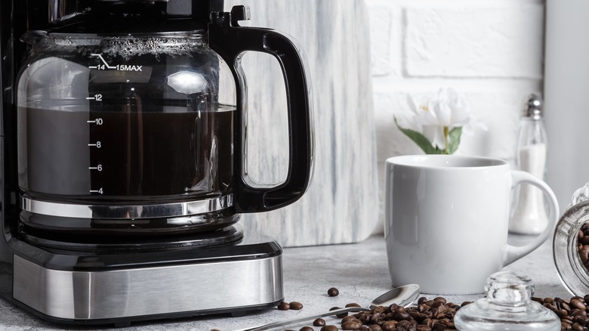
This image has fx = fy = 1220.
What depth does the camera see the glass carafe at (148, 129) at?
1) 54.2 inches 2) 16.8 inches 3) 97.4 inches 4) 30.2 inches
4
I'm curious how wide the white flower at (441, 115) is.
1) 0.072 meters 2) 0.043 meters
2
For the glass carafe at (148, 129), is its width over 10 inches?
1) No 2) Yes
1
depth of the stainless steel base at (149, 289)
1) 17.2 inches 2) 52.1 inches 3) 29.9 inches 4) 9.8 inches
3
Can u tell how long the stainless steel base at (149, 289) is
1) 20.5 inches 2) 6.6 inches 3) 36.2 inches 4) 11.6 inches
2
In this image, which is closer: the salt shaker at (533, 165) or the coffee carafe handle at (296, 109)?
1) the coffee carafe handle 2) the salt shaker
1
